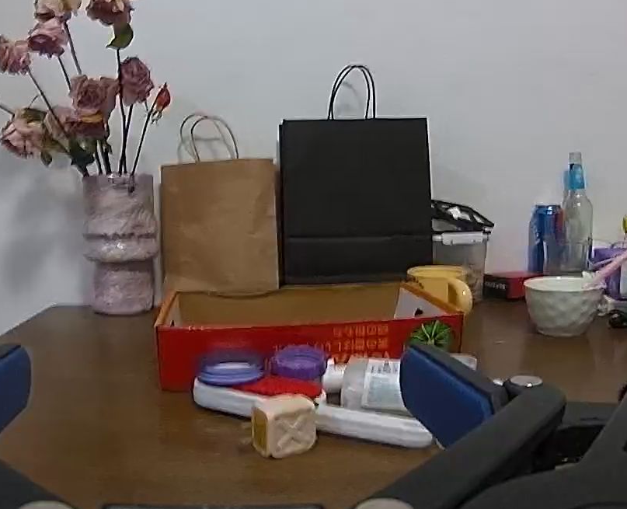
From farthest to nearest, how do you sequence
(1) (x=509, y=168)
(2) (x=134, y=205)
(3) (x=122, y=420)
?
(1) (x=509, y=168), (2) (x=134, y=205), (3) (x=122, y=420)

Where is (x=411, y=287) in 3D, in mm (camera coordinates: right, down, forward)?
(139, 47, 812)

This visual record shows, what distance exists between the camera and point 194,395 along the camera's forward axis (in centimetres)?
53.2

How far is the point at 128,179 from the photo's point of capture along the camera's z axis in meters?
0.928

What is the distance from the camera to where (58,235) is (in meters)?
1.046

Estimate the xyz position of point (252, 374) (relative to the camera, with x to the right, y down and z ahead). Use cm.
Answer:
(-5.7, 11.5, 54.5)

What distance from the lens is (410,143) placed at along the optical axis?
97.4 cm

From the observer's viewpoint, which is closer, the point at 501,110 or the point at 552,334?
the point at 552,334

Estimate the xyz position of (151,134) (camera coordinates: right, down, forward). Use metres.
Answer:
(-0.300, -0.225, 1.039)

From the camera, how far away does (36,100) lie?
100.4cm

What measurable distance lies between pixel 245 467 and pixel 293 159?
63.1 cm

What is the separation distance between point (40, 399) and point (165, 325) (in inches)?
6.42

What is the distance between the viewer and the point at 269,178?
39.64 inches

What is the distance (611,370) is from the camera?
1.981 feet

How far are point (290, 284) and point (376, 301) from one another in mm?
188

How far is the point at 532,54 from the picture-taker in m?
1.085

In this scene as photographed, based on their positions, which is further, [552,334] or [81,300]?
[81,300]

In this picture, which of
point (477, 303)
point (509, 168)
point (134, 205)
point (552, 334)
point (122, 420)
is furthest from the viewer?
point (509, 168)

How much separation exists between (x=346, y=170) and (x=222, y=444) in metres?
0.605

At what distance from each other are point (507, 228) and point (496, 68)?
316 millimetres

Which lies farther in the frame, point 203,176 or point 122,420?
point 203,176

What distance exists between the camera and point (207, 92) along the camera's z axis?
3.412ft

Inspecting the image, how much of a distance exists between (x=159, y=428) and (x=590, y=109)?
3.464ft
